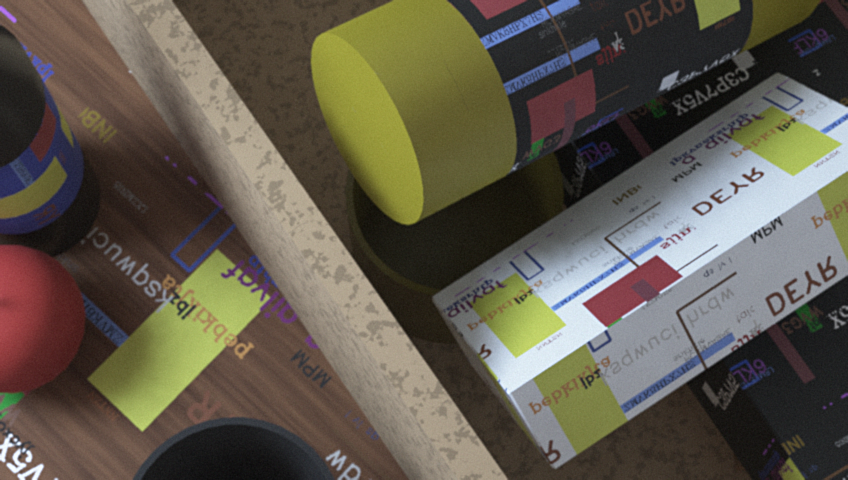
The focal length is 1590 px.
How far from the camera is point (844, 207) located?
0.570 metres

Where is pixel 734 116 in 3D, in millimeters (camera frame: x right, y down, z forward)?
(124, -49, 634)

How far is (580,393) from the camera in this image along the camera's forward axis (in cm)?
56.3

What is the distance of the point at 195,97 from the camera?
583 millimetres

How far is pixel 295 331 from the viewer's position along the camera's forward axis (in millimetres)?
731

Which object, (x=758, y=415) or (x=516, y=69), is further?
(x=758, y=415)

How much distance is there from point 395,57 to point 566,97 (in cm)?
6.6

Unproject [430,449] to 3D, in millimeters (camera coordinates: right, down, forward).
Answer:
(2, 74, 563)

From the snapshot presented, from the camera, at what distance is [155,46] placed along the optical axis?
0.599 metres

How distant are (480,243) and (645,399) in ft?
0.594

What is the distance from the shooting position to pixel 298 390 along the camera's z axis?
0.723 meters

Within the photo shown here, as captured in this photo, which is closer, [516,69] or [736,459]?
[516,69]

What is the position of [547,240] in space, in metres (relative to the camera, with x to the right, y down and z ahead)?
(0.049, 0.000, 0.626)

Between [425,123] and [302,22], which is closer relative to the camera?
[425,123]

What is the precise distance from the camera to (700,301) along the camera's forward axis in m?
0.565

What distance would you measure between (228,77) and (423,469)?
23.8cm

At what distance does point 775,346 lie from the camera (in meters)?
0.626

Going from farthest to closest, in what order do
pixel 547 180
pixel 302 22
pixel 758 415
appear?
1. pixel 302 22
2. pixel 547 180
3. pixel 758 415

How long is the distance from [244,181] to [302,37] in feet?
0.632

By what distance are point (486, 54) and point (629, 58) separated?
58mm

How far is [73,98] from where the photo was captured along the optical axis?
0.766 m

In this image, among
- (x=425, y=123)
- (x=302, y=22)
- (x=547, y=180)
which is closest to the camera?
(x=425, y=123)

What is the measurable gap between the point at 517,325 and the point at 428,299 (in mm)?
79
